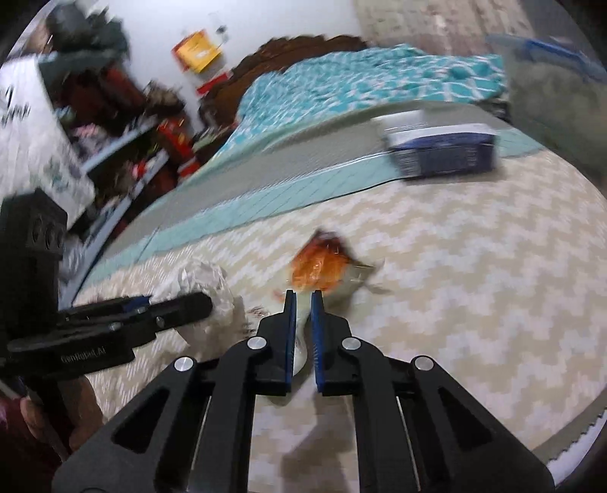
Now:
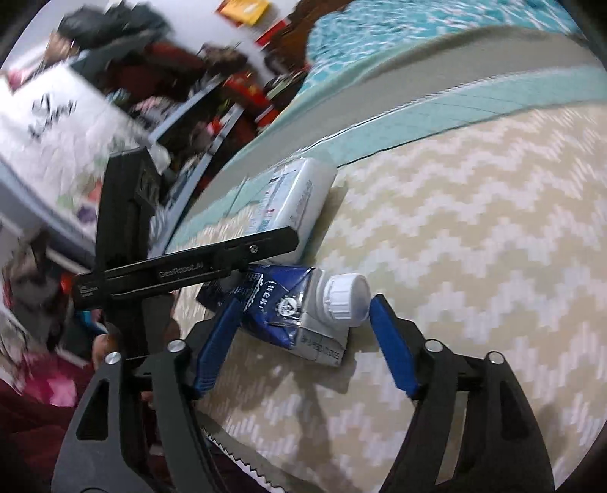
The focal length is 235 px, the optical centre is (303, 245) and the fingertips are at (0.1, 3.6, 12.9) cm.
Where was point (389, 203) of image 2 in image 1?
[252, 261]
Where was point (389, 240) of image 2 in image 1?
[246, 288]
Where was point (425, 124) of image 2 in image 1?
[298, 198]
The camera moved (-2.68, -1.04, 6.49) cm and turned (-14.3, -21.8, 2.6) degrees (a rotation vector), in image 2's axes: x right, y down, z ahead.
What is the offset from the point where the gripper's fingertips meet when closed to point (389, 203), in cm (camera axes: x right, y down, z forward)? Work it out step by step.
Same point in image 1: (252, 261)
Lens distortion: too large to triangulate
Depth by eye ≈ 16.7 cm
Right of the camera ≈ 6.5 cm
Down from the camera ≈ -3.2 cm
From the fingertips = (right, down, depth) - fingertips = (6.5, -3.2, 16.7) - (0.1, 3.6, 12.9) = (6.4, -6.8, 3.8) cm
Between the fingers? no
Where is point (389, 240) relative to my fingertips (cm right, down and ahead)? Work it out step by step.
Same point in image 1: (246, 288)
Lens distortion: too large to triangulate
Depth by eye ≈ 15.1 cm
Right of the camera ≈ 5.8 cm
Down from the camera ≈ -0.3 cm
From the fingertips = (right, down, depth) - fingertips = (5.8, -0.3, 15.1) - (0.1, 3.6, 12.9) = (5.7, -3.9, 2.2) cm
Between the fingers? no
